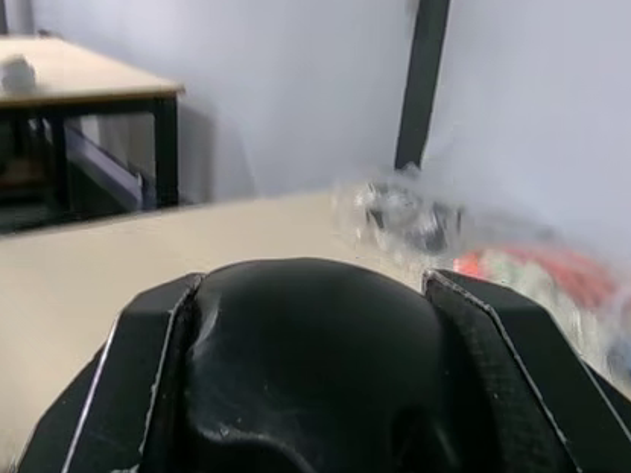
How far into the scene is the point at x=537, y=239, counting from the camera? Approximately 36.2 in.
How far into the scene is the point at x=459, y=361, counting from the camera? Approximately 3.1 in.
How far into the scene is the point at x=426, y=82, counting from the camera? Approximately 44.7 in.
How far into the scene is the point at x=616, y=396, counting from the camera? Approximately 2.6 in.
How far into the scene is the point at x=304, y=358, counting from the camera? Approximately 2.8 in.
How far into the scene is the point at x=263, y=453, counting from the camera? Approximately 2.5 in.
